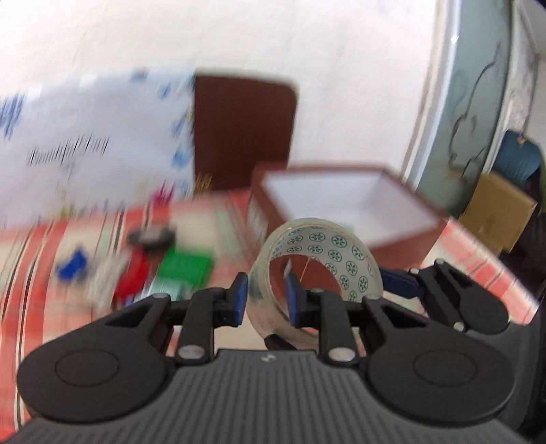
- Check whether point (431, 409) lies at a greater depth than the blue tape roll at (73, 266). Yes or no?
- No
- In terms of distance from the camera, does the open brown box at (345, 212) exceed the green packet at (186, 269)? Yes or no?
- Yes
- Quick one: depth of the floral cover at (95, 143)? Answer in a sentence.
- The floral cover at (95, 143) is at a depth of 330 mm.
- Say which is more distant from the camera: point (114, 296) or the black tape roll at (152, 235). Answer in a sentence.
- Seen from the camera, of point (114, 296) and the black tape roll at (152, 235) the further one is the black tape roll at (152, 235).
- Is point (404, 86) nearer than 1100 mm to the camera or not? Yes or no?
- Yes
